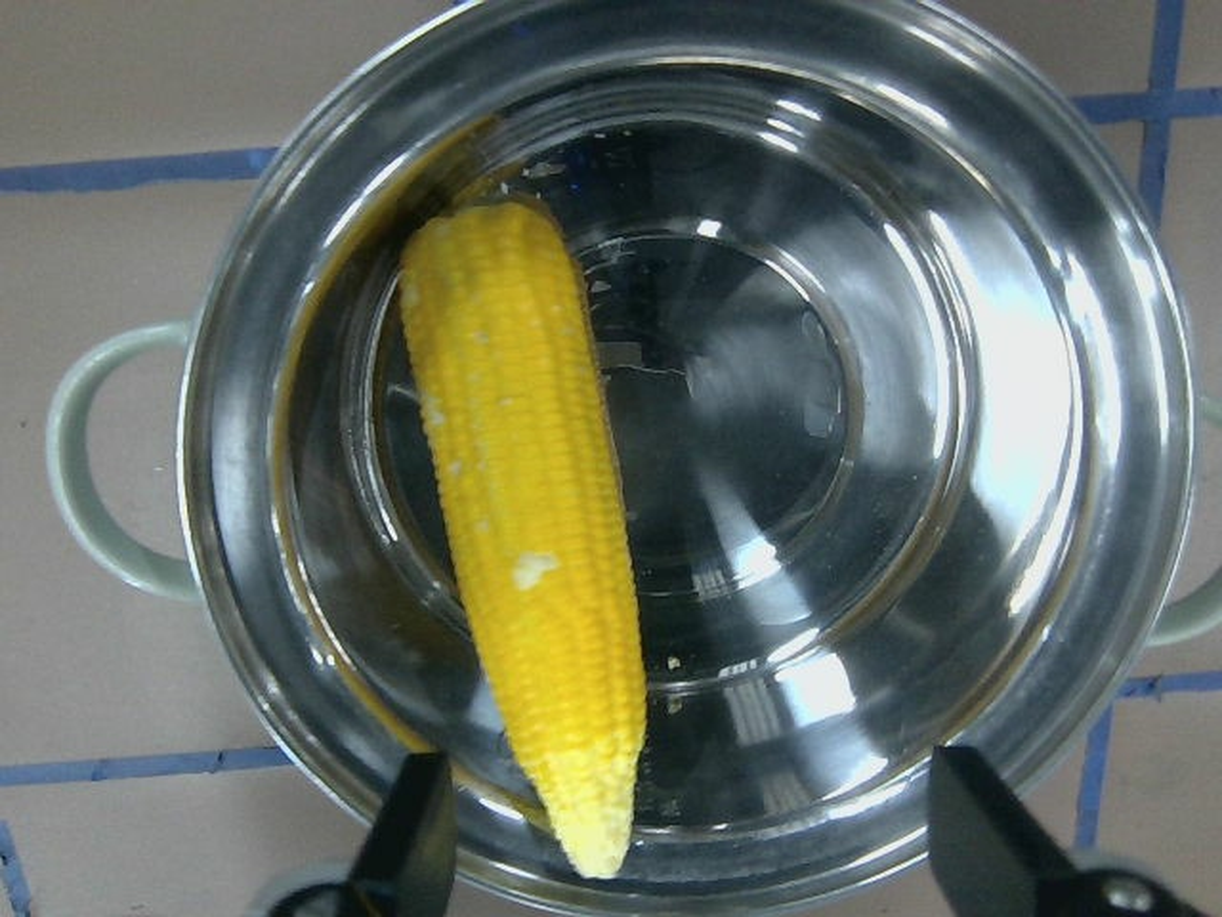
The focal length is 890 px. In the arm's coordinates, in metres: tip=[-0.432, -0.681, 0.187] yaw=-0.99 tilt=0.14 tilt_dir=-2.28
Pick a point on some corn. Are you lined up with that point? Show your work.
Corn: at (489, 287)
Where the gripper would land: (636, 514)
Offset right in the picture: about -0.038 m
Offset up in the picture: about 0.085 m
Picture right, in the arm's axes = (cos(yaw), sin(yaw)) = (cos(-0.99), sin(-0.99)) = (0.549, -0.836)
Picture up, in the arm's axes = (-sin(yaw), cos(yaw)) = (0.836, 0.549)
Move = offset right * picture right + offset up * picture up = -0.038 * (0.549, -0.836) + 0.085 * (0.836, 0.549) = (0.050, 0.078) m
Goal = tip + move = (-0.432, -0.681) + (0.050, 0.078) = (-0.382, -0.603) m
Distance to move = sqrt(0.050^2 + 0.078^2) = 0.093 m
Lined up (within 0.02 m)? 0.093 >= 0.02, so no
